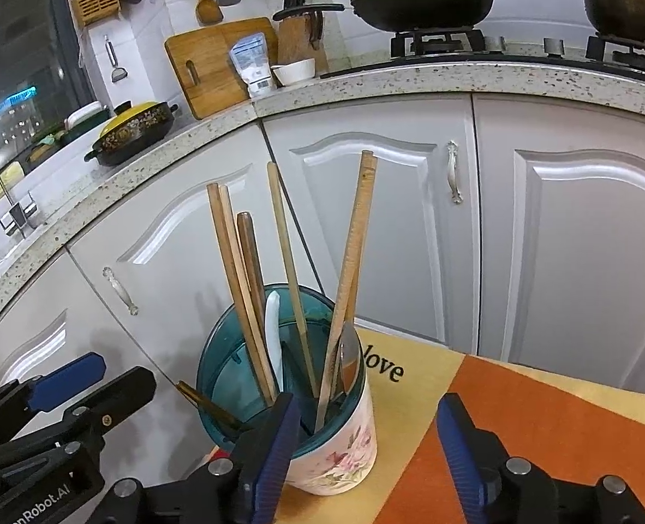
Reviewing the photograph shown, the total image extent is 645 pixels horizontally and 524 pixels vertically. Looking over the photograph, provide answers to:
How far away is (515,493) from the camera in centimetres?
5.6

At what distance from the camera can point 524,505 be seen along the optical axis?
0.049 m

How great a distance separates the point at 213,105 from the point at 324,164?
1.457ft

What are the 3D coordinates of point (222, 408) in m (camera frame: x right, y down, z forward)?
(-0.076, 0.103, 0.222)

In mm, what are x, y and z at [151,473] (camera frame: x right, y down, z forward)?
(-409, 453, 582)

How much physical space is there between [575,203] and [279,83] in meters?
0.859

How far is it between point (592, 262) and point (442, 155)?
0.300 m

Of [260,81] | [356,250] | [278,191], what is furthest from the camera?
[260,81]

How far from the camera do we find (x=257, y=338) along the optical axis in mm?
247

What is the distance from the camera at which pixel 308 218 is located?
2.663 ft

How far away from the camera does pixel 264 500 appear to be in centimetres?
6.9

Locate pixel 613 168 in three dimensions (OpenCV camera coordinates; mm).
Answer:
(383, -150, 319)

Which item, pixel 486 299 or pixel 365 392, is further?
pixel 486 299

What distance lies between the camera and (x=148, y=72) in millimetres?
919

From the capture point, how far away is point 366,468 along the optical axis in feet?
0.763

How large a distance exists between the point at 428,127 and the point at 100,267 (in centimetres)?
58.0

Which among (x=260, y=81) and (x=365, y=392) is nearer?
(x=365, y=392)

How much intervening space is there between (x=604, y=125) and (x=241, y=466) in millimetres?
502

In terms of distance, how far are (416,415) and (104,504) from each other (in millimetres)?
275

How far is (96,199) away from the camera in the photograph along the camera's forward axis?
449mm

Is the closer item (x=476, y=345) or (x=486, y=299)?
(x=486, y=299)

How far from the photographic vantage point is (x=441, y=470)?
225 millimetres

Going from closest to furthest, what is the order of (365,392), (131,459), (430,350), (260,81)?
(365,392)
(430,350)
(131,459)
(260,81)
